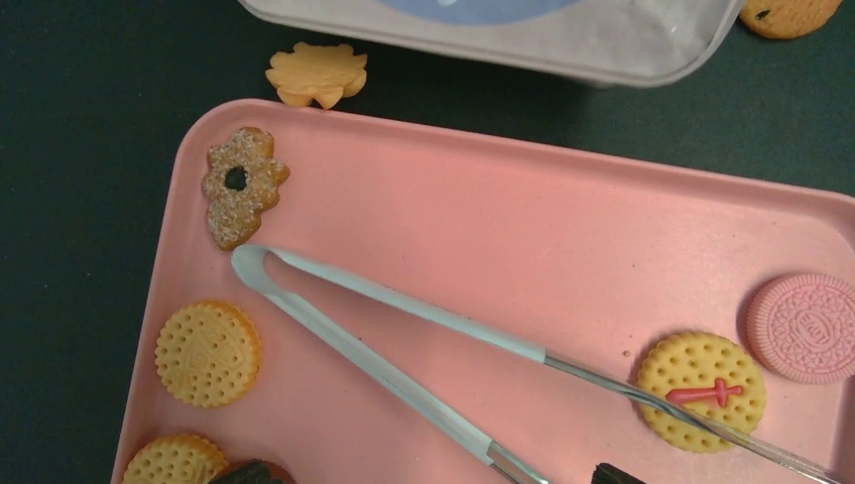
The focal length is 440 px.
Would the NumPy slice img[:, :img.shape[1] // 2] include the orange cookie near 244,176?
yes
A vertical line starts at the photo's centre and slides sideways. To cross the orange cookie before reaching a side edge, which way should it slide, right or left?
left
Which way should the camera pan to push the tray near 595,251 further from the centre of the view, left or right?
left
